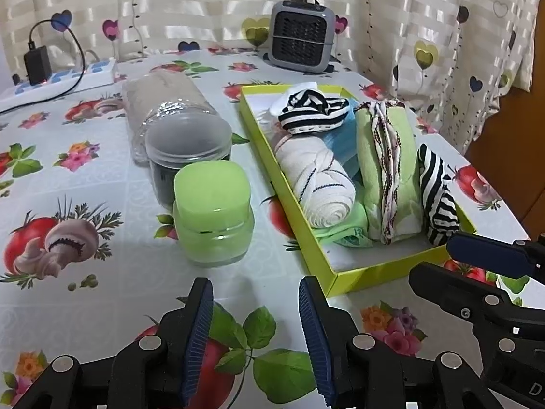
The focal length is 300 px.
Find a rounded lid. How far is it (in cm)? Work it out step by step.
Pixel: (185, 136)
Edges: (145, 147), (230, 127)
Size in pixels = sqrt((230 - 145)^2 + (147 - 127)^2) = 87 px
True size: about 6.9 cm
Distance = focal length * true size / size in pixels = 300 * 6.9 / 87 = 23.8 cm
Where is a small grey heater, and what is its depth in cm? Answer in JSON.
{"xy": [301, 27], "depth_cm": 45.7}
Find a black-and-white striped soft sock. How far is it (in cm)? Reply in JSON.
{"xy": [308, 112], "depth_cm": 22.7}
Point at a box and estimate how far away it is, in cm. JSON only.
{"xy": [373, 271], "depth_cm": 18.5}
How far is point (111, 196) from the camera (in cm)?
25.5
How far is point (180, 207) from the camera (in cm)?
17.3
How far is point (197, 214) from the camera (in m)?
0.171
